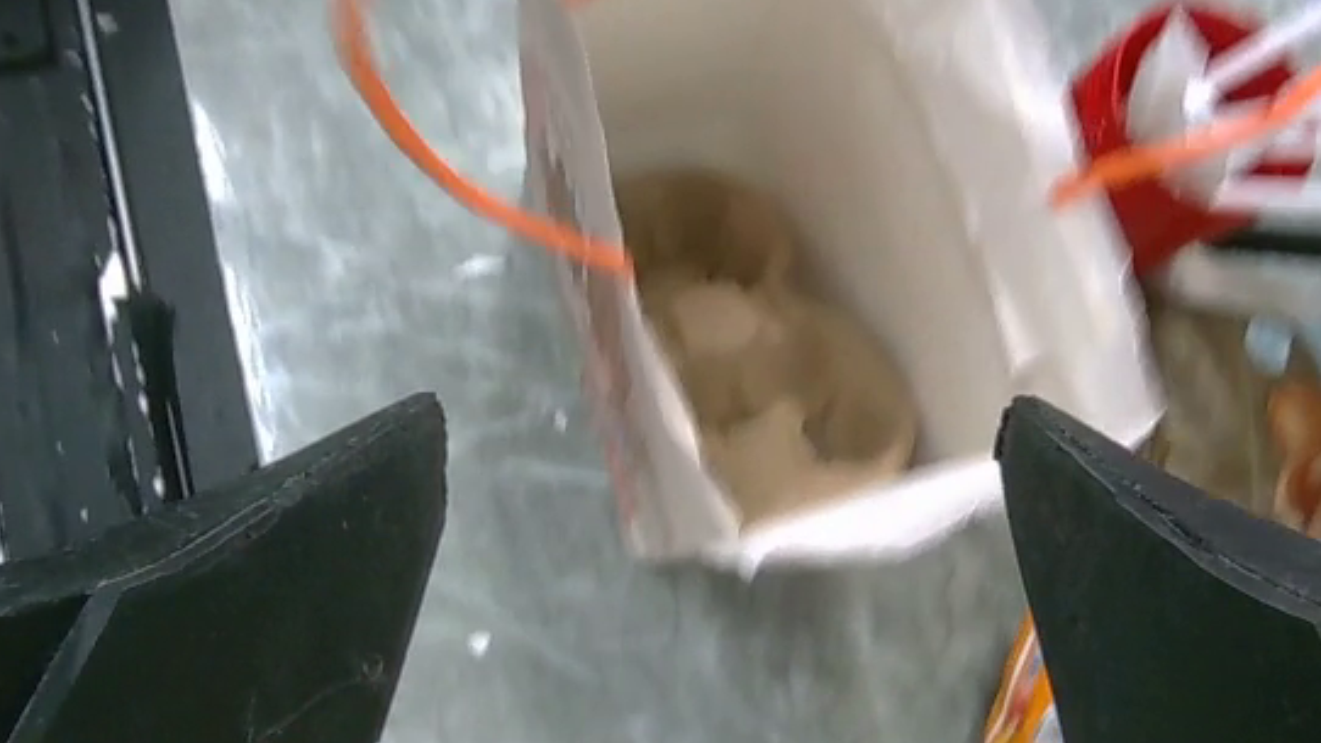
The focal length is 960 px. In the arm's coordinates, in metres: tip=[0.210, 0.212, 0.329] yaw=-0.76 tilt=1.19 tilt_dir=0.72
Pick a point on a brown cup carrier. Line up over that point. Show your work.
Brown cup carrier: pixel (803, 408)
Going straight down, the gripper lands at: (598, 542)
Error right in the picture ≈ 0.078 m
Error up in the picture ≈ 0.053 m
Picture right, in the arm's axes = (cos(yaw), sin(yaw)) = (cos(-0.76), sin(-0.76)) = (0.725, -0.689)
Picture up, in the arm's axes = (-sin(yaw), cos(yaw)) = (0.689, 0.725)
Move = error right × picture right + error up × picture up = 0.078 × (0.725, -0.689) + 0.053 × (0.689, 0.725) = (0.093, -0.015) m
Goal = tip + move = (0.210, 0.212) + (0.093, -0.015) = (0.303, 0.197) m
Distance to move = √(0.093² + (-0.015)²) = 0.094 m
Lined up to begin with (within 0.02 m)? 0.094 ≥ 0.02, so no
